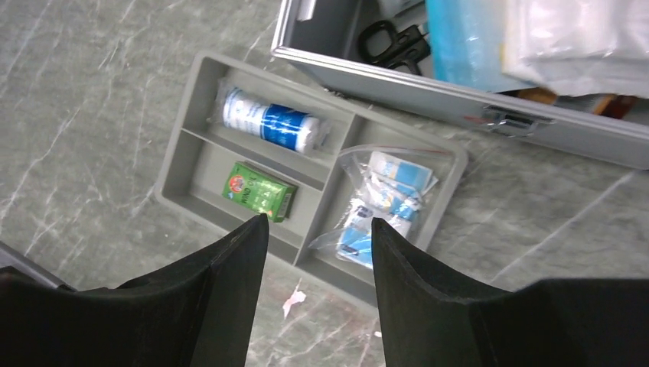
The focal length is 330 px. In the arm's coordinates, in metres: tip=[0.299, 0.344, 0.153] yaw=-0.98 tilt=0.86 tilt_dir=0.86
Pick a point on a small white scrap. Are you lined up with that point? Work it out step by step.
Small white scrap: pixel (298, 296)
Spot straight below the gripper: (371, 197)
Gap right in the image ≈ -0.070 m
Gap up in the image ≈ -0.096 m
Image right, in the arm's axes = (cos(yaw), sin(yaw)) = (cos(-0.98), sin(-0.98)) = (0.557, -0.830)
Image up, in the arm's axes = (-sin(yaw), cos(yaw)) = (0.830, 0.557)
Move = gap right × image right + gap up × image up = -0.070 × (0.557, -0.830) + (-0.096) × (0.830, 0.557) = (-0.119, 0.005) m
Goal = tip + move = (0.299, 0.344) + (-0.119, 0.005) = (0.180, 0.349) m
Distance to move = √((-0.119)² + 0.005²) = 0.119 m
Lined up (within 0.02 m)? 0.119 ≥ 0.02, so no
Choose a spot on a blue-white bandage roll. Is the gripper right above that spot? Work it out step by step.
Blue-white bandage roll: pixel (282, 125)
Spot straight below the gripper: (371, 197)
Gap right in the image ≈ -0.067 m
Gap up in the image ≈ 0.058 m
Image right, in the arm's axes = (cos(yaw), sin(yaw)) = (cos(-0.98), sin(-0.98)) = (0.557, -0.830)
Image up, in the arm's axes = (-sin(yaw), cos(yaw)) = (0.830, 0.557)
Move = gap right × image right + gap up × image up = -0.067 × (0.557, -0.830) + 0.058 × (0.830, 0.557) = (0.011, 0.088) m
Goal = tip + move = (0.299, 0.344) + (0.011, 0.088) = (0.310, 0.432) m
Distance to move = √(0.011² + 0.088²) = 0.089 m
Lined up (within 0.02 m)? 0.089 ≥ 0.02, so no
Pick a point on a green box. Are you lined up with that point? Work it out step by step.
Green box: pixel (253, 189)
Spot straight below the gripper: (371, 197)
Gap right in the image ≈ -0.101 m
Gap up in the image ≈ 0.005 m
Image right, in the arm's axes = (cos(yaw), sin(yaw)) = (cos(-0.98), sin(-0.98)) = (0.557, -0.830)
Image up, in the arm's axes = (-sin(yaw), cos(yaw)) = (0.830, 0.557)
Move = gap right × image right + gap up × image up = -0.101 × (0.557, -0.830) + 0.005 × (0.830, 0.557) = (-0.052, 0.087) m
Goal = tip + move = (0.299, 0.344) + (-0.052, 0.087) = (0.247, 0.431) m
Distance to move = √((-0.052)² + 0.087²) = 0.101 m
Lined up (within 0.02 m)? 0.101 ≥ 0.02, so no
